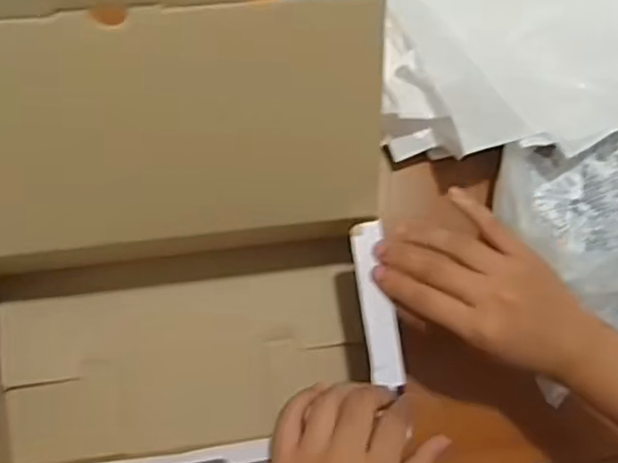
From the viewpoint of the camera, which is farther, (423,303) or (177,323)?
(177,323)

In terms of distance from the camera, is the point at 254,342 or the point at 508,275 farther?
the point at 254,342

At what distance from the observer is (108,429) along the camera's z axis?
502 mm

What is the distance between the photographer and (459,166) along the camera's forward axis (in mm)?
547

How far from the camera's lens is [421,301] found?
0.404 m

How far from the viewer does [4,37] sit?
34.3 centimetres

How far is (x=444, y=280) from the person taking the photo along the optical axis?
0.401m

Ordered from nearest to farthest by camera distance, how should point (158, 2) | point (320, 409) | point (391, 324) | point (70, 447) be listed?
point (158, 2) → point (320, 409) → point (391, 324) → point (70, 447)

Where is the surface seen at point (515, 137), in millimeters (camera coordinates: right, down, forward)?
(147, -66, 482)

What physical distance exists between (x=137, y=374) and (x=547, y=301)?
0.299 metres

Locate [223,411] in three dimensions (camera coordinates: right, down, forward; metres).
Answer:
(-0.065, 0.137, 0.511)

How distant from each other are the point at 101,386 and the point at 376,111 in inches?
11.43

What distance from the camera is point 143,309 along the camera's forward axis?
20.11 inches

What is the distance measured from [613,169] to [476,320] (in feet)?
0.682

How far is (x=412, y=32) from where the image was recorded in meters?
0.519

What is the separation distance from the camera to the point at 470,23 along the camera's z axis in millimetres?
529

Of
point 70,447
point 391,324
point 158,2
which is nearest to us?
point 158,2

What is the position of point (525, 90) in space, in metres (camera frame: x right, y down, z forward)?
(0.162, -0.105, 0.509)

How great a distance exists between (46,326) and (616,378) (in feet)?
1.285

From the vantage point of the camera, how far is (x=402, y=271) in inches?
16.23

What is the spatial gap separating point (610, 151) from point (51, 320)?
43.8 cm

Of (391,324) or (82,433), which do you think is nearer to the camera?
(391,324)

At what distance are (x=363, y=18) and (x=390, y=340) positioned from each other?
194 mm
